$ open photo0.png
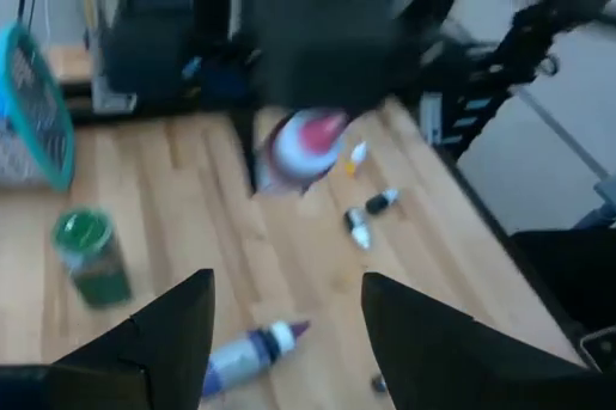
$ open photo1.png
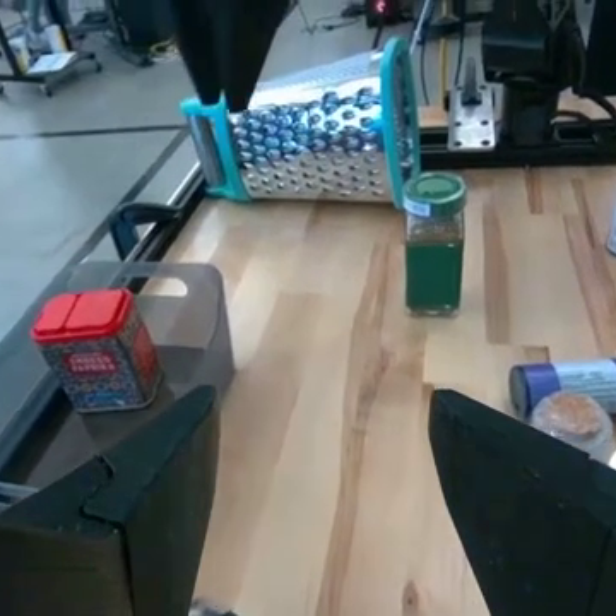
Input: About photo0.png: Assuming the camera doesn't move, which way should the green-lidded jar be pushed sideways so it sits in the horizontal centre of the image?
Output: Right.
